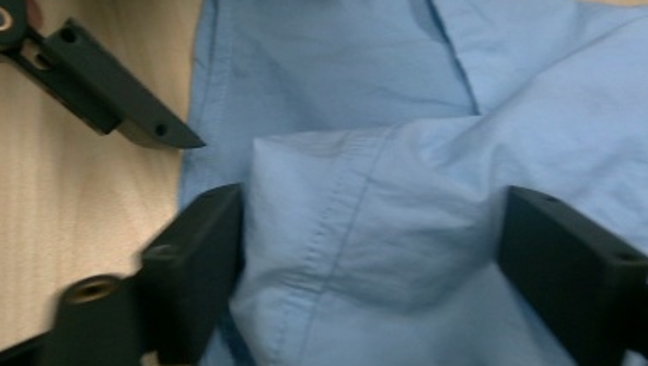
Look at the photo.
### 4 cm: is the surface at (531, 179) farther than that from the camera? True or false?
True.

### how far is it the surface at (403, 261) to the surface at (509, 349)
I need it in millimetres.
Best guess: 32 mm.

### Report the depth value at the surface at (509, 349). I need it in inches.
Close to 3.3 in.

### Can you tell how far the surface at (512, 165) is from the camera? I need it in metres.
The surface at (512, 165) sits about 0.090 m away.

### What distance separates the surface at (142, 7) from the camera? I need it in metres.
Close to 0.139 m.

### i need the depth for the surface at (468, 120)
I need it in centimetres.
9.6 cm or so.

